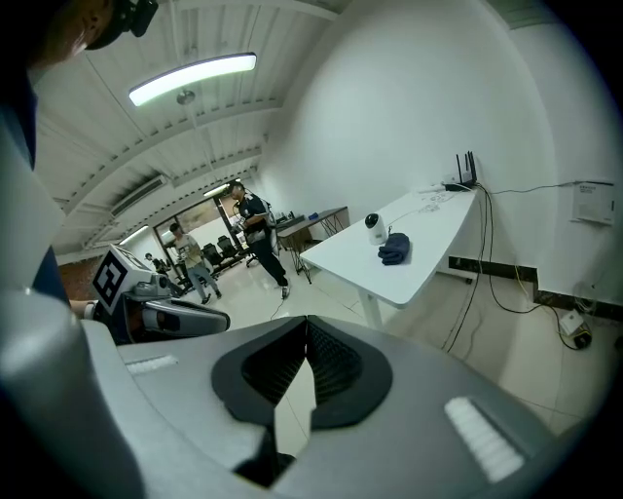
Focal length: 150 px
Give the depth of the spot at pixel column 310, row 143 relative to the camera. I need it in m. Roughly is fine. 1.91 metres, roughly.
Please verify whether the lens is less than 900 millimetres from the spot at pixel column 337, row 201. no
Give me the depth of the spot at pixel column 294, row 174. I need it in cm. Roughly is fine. Around 267 centimetres.
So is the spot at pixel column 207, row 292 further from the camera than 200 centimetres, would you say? yes
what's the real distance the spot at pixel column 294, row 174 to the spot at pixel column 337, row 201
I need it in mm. About 1172 millimetres apart.
